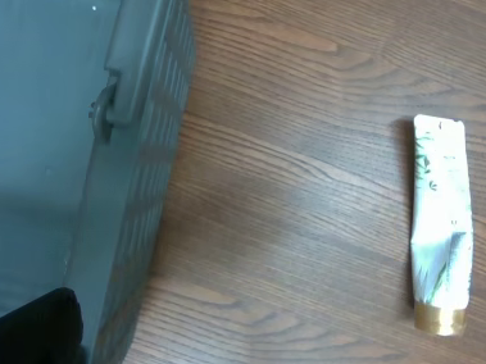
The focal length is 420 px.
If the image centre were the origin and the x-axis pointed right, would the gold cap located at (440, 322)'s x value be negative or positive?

positive

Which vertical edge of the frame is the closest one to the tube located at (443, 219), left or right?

right

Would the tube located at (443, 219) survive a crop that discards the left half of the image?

yes

